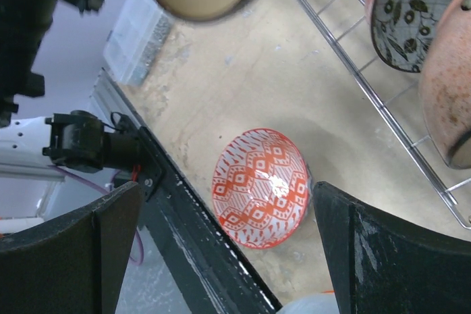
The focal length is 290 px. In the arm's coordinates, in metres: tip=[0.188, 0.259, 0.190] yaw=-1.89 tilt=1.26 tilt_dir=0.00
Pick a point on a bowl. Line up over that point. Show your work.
Bowl: pixel (261, 175)
Where the gripper would land: (359, 203)
Gap right in the picture ≈ -0.102 m
Gap up in the picture ≈ 0.037 m
Picture right, in the arm's axes = (cos(yaw), sin(yaw)) = (cos(-1.89), sin(-1.89)) = (-0.314, -0.949)
Picture up, in the arm's axes = (-sin(yaw), cos(yaw)) = (0.949, -0.314)
Move = gap right * picture right + gap up * picture up = -0.102 * (-0.314, -0.949) + 0.037 * (0.949, -0.314) = (0.067, 0.085) m
New position = tip + move = (0.188, 0.259) + (0.067, 0.085) = (0.255, 0.344) m
Length of the move = sqrt(0.067^2 + 0.085^2) = 0.108 m
Already lined up (within 0.02 m)? 0.108 >= 0.02, so no
